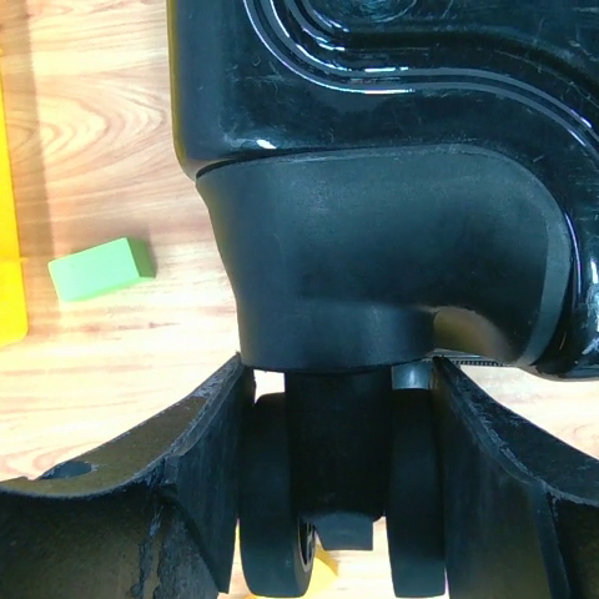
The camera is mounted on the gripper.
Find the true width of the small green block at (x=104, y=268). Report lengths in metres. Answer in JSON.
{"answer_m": 0.027}
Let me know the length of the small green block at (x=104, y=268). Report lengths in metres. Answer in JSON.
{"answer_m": 0.055}
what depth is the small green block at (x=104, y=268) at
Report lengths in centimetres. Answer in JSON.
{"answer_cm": 30.9}
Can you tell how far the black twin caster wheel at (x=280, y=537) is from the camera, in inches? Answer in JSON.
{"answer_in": 4.3}
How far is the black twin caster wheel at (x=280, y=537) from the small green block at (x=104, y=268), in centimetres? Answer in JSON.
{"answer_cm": 24.6}
